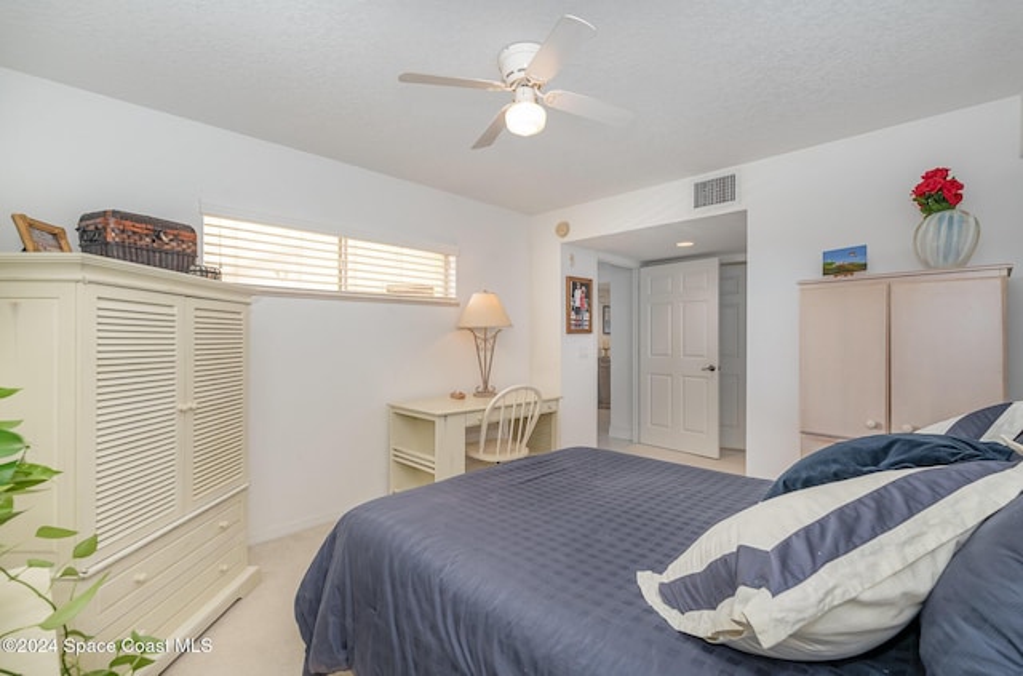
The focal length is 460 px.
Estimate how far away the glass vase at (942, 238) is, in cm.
213.5
